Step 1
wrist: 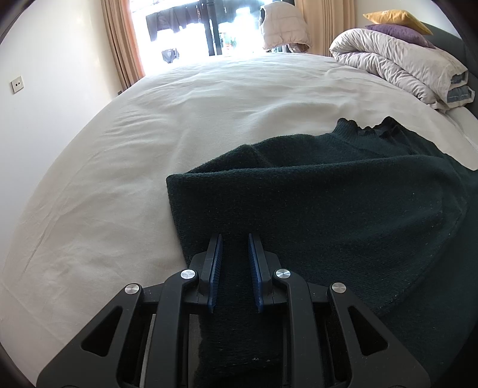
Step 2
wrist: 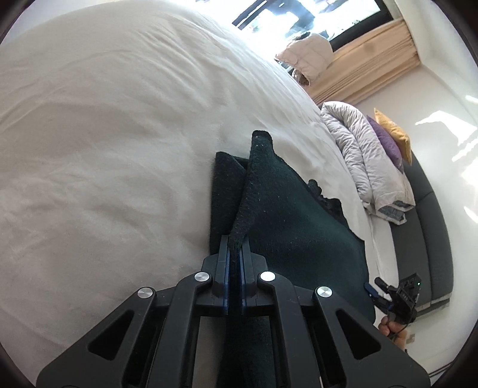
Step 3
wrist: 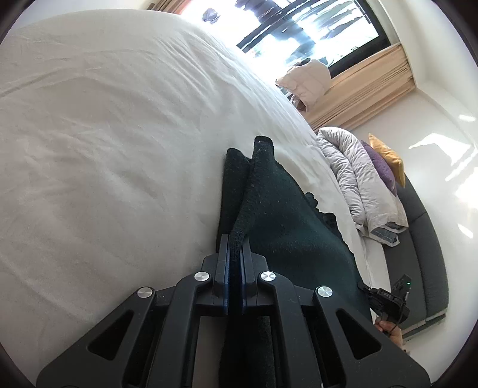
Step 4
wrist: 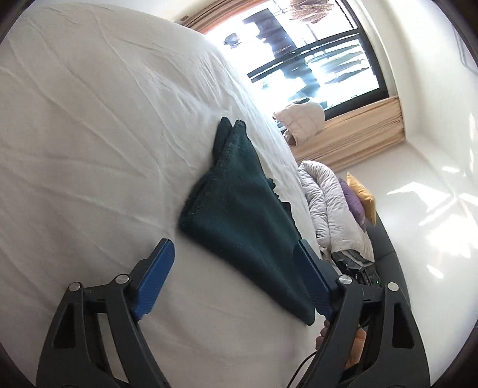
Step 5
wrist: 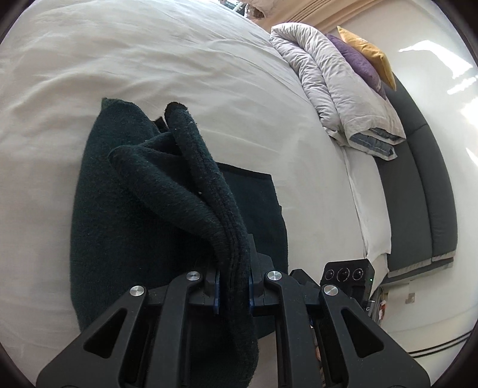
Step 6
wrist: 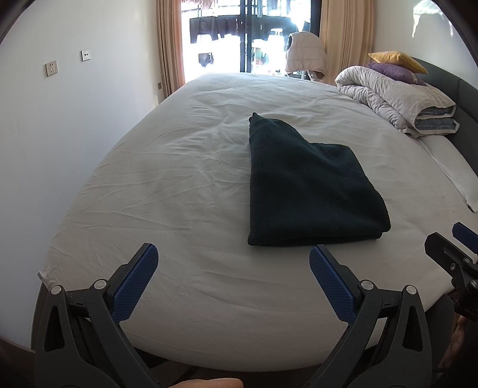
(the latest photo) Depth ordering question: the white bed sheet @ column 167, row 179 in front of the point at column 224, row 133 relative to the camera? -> yes
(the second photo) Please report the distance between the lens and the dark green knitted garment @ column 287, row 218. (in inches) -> 6.5 inches
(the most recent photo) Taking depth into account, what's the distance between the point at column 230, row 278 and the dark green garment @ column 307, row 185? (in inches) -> 6.7 inches
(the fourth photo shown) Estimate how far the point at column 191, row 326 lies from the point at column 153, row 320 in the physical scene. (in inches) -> 1.2 inches
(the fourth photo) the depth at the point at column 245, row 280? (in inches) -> 6.6 inches
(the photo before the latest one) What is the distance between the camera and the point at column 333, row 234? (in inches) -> 19.9 inches
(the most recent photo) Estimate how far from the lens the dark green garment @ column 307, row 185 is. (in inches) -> 10.0 inches
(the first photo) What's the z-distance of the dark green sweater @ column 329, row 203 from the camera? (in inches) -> 4.9 inches
